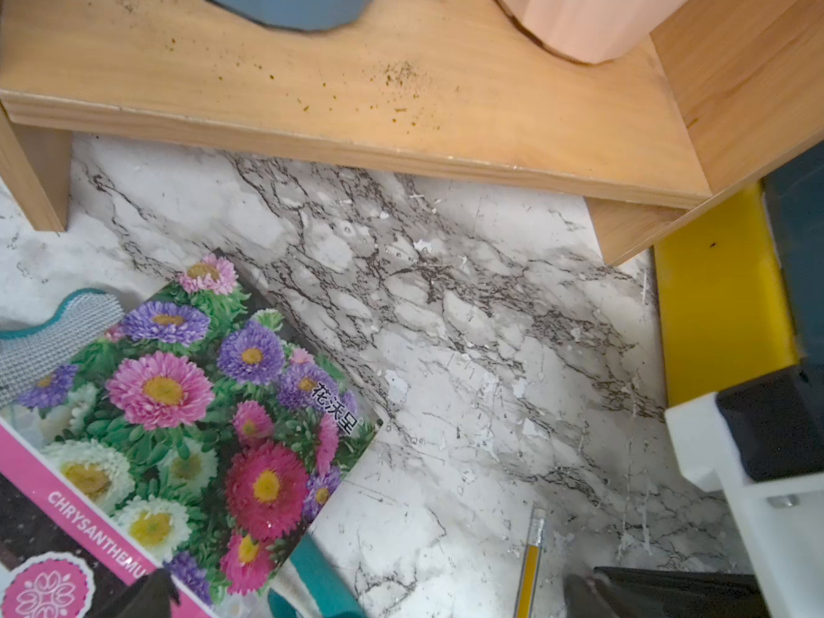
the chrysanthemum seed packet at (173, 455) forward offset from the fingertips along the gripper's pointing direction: 0.06 m
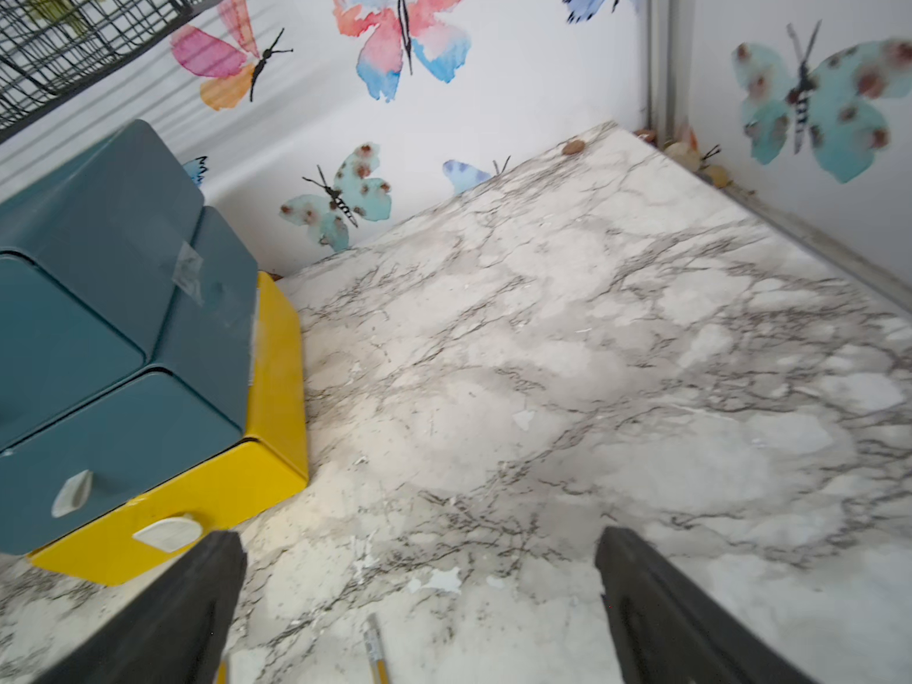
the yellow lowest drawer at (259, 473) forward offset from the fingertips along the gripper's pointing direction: 0.14 m
